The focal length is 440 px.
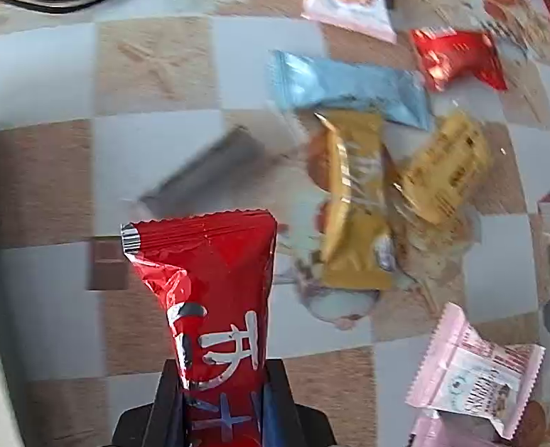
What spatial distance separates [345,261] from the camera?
0.212 meters

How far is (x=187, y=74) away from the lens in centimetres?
22.2

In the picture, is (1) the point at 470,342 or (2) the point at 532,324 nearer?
(1) the point at 470,342

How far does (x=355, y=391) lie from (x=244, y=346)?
0.131 m

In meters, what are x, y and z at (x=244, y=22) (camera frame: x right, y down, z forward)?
(-0.015, -0.118, 0.238)

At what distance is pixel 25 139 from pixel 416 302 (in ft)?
0.728

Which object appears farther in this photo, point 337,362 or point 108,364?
point 337,362

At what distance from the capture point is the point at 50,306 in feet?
0.591

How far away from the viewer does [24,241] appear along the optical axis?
183 millimetres

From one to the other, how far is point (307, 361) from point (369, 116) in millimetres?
134

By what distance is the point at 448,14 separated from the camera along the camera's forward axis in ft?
0.929

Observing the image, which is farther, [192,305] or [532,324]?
[532,324]

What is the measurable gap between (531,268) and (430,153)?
4.29 inches

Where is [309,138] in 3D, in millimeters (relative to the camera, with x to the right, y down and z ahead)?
(19, -45, 230)

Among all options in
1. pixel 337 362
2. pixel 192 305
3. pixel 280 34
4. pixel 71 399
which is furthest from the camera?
pixel 280 34

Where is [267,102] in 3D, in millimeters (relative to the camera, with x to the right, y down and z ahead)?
(-3, -65, 229)

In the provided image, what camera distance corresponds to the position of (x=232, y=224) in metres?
0.106

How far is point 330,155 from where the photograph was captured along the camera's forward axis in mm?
227

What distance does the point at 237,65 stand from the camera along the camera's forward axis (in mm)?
230

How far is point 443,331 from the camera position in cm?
22.0

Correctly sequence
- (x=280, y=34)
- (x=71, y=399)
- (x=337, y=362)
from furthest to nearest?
1. (x=280, y=34)
2. (x=337, y=362)
3. (x=71, y=399)

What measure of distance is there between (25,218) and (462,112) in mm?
255

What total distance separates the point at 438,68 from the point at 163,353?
0.754ft
